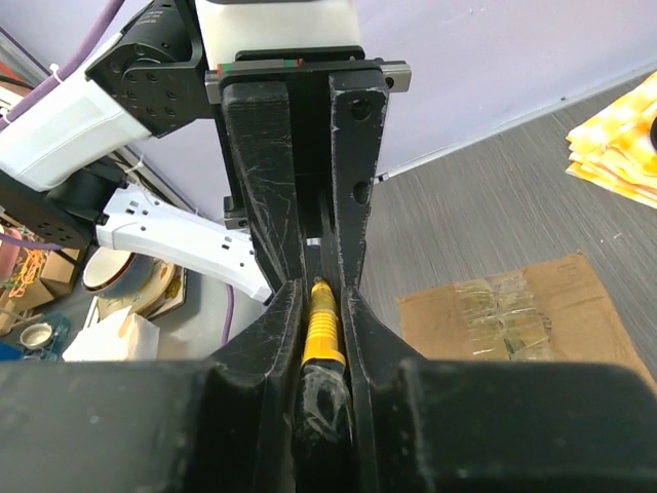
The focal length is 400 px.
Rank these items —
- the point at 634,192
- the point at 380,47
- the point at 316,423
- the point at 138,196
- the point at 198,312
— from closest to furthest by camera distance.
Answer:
the point at 316,423 < the point at 138,196 < the point at 634,192 < the point at 380,47 < the point at 198,312

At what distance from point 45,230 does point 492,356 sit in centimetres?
42.6

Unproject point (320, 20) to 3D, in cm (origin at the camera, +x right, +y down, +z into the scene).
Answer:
(-0.3, -8.5, 14.9)

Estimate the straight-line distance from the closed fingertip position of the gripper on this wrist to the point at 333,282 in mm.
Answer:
20

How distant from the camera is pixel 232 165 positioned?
187mm

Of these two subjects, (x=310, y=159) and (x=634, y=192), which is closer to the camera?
(x=310, y=159)

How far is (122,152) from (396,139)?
47.3 centimetres

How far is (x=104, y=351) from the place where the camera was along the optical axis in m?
0.637

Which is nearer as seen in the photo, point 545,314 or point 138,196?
point 545,314

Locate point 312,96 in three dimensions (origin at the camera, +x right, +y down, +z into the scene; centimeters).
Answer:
(-0.7, -5.7, 15.1)

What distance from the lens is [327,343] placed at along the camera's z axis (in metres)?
0.098

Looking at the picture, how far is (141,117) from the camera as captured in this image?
0.266 metres

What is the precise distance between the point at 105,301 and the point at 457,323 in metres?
0.701

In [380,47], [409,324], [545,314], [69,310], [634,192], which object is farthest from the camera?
[69,310]

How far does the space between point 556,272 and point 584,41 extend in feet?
1.678

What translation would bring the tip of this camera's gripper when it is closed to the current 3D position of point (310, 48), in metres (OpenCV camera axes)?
(-0.005, -0.093, 0.003)

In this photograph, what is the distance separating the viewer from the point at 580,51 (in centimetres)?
62.4

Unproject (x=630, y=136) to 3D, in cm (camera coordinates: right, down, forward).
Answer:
(38.7, -14.1, 51.1)

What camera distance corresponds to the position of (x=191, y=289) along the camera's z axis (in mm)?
742

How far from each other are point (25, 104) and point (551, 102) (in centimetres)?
73.4

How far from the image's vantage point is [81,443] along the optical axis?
0.030 metres

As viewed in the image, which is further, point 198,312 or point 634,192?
point 198,312

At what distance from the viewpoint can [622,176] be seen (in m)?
0.490

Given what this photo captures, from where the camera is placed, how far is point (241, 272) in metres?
0.443

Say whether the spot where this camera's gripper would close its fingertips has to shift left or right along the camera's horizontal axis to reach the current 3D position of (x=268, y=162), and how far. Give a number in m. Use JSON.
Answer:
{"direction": "left", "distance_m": 0.020}

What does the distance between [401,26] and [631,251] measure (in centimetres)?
42.0

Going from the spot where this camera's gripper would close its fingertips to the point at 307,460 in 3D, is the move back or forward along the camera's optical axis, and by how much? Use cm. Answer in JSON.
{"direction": "back", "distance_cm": 7.3}
